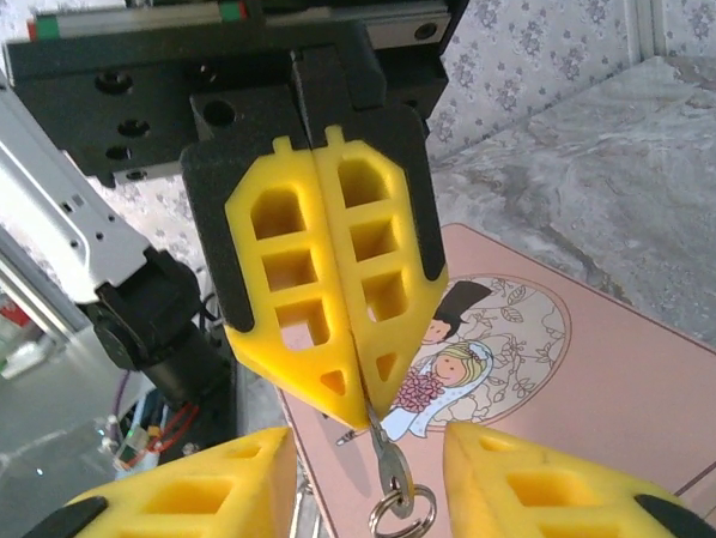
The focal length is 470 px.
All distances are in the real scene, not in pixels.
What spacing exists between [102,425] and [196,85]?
500 millimetres

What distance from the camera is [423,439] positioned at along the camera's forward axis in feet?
0.709

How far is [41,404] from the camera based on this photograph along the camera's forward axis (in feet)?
1.924

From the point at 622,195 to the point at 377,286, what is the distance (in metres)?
0.433

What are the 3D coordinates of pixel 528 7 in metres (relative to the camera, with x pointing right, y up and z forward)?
(0.254, 0.389, 0.687)

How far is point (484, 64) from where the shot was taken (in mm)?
708

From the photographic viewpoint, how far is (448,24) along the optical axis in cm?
12.0

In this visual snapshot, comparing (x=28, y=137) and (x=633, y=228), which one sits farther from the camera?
(x=633, y=228)

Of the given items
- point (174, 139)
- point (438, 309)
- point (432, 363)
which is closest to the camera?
point (174, 139)

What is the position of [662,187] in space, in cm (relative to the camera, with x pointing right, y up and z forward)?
(29.0, 7.7, 43.6)

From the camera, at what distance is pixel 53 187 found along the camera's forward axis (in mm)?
341

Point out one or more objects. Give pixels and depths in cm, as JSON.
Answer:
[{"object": "tiny thin dark metal key", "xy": [382, 449], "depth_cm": 9.6}]

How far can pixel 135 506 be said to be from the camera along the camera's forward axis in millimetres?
63

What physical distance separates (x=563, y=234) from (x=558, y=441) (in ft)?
0.964

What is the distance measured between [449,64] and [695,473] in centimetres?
65.8

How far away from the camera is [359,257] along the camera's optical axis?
0.350 feet

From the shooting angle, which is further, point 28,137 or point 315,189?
point 28,137

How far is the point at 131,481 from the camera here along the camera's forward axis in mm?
70
